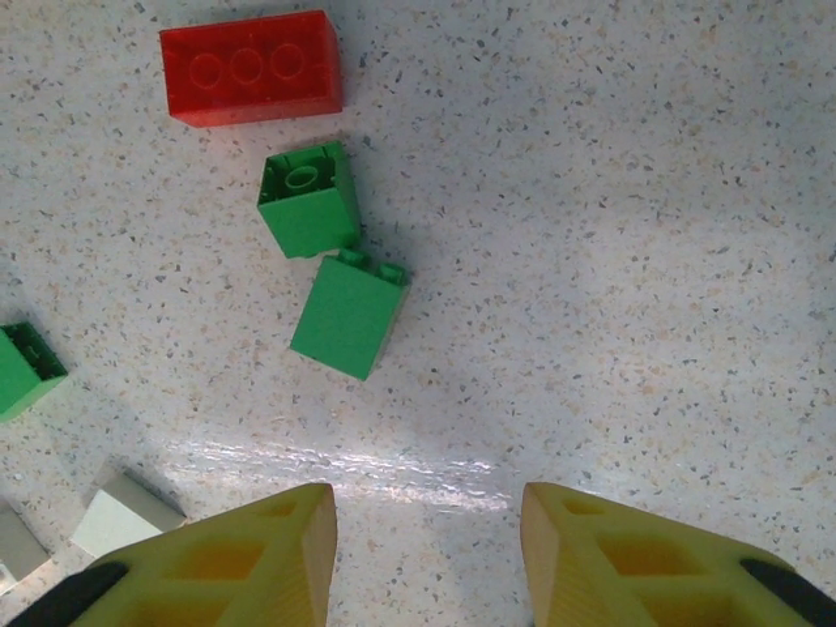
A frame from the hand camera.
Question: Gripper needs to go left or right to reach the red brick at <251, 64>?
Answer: Left for the red brick at <251, 64>.

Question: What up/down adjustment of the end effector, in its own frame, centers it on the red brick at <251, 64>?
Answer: Move 7cm up.

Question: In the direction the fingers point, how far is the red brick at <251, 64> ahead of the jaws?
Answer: That'd be 14cm.

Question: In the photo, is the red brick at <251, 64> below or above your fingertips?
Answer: The red brick at <251, 64> appears above the fingertips in the photo.

